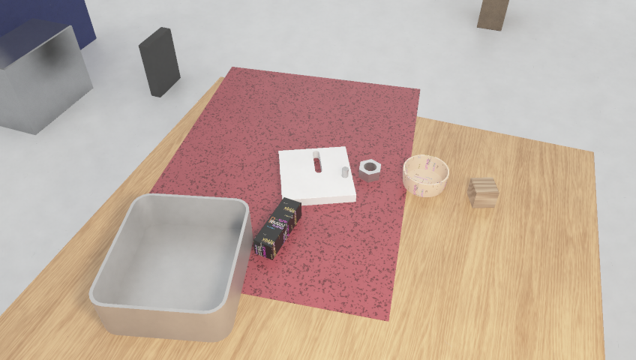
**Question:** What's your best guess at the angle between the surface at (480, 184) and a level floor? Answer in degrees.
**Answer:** 0 degrees.

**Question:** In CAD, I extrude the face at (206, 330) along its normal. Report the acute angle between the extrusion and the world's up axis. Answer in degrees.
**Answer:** 90 degrees.

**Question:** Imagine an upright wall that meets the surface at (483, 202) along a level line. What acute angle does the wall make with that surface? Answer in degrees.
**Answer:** 0 degrees.

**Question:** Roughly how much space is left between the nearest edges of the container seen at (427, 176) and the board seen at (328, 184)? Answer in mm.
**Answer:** 77mm.

